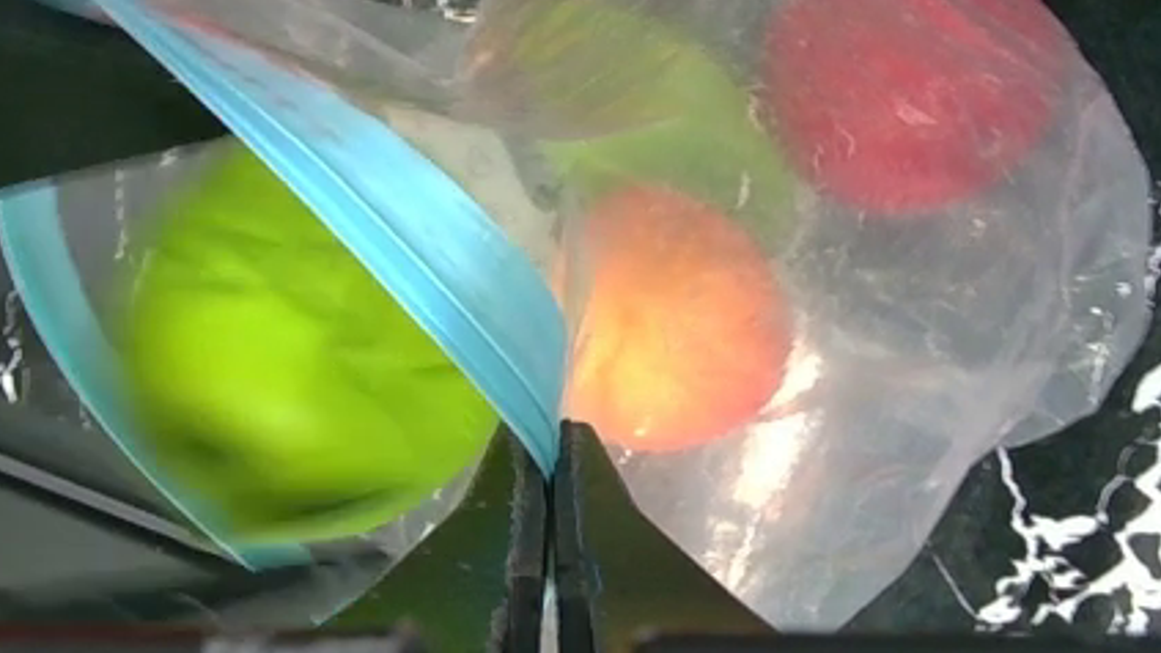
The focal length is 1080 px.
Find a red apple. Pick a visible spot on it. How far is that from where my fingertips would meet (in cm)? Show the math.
Where the fingertips would meet: at (549, 442), depth ≈ 14.9 cm
Red apple: at (907, 75), depth ≈ 32.7 cm
Ahead = object depth − fingertip depth = 32.7 − 14.9 = 17.8 cm
Right of the fingertips ≈ 10.7 cm
Down from the fingertips ≈ -8.9 cm
Straight-line distance = √(ahead² + right² + down²) = √(17.8² + 10.7² + (-8.9)²) = 22.6 cm
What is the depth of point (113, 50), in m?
0.158
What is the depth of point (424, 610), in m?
0.083
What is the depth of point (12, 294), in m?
0.434
